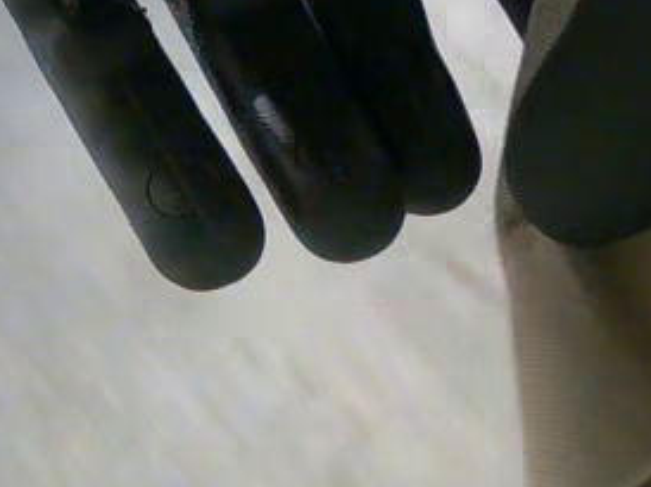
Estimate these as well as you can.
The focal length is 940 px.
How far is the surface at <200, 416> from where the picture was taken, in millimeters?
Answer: The surface at <200, 416> is at a depth of 695 millimeters.
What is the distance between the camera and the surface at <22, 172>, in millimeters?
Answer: Along the camera's viewing axis, the surface at <22, 172> is 924 millimeters out.
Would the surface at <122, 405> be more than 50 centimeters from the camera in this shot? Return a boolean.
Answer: True
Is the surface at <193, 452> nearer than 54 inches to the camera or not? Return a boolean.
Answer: True
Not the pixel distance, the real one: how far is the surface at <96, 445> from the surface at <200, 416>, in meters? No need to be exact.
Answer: distance from the surface at <96, 445> to the surface at <200, 416> is roughly 0.09 meters
